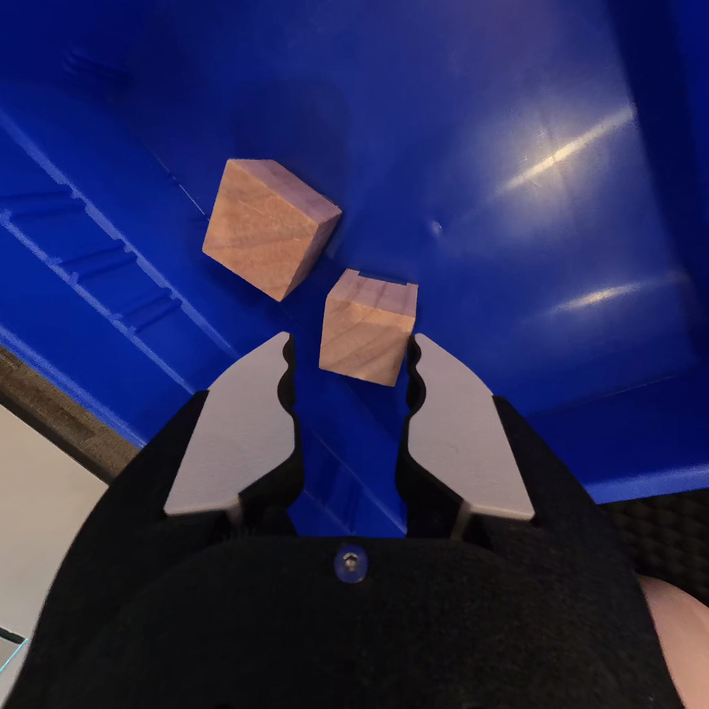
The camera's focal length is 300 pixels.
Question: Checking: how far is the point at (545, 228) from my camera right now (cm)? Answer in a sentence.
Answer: Looking through the camera, the point at (545, 228) is about 13.1 centimetres away.

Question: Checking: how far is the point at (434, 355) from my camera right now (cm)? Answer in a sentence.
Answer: Looking through the camera, the point at (434, 355) is about 11.1 centimetres away.

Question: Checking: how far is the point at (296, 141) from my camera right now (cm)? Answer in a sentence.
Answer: Looking through the camera, the point at (296, 141) is about 13.2 centimetres away.

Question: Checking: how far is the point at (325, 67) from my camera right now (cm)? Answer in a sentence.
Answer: Looking through the camera, the point at (325, 67) is about 11.6 centimetres away.

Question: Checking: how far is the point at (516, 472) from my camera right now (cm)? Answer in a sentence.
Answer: Looking through the camera, the point at (516, 472) is about 7.0 centimetres away.

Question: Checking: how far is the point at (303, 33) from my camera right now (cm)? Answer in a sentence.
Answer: Looking through the camera, the point at (303, 33) is about 11.2 centimetres away.

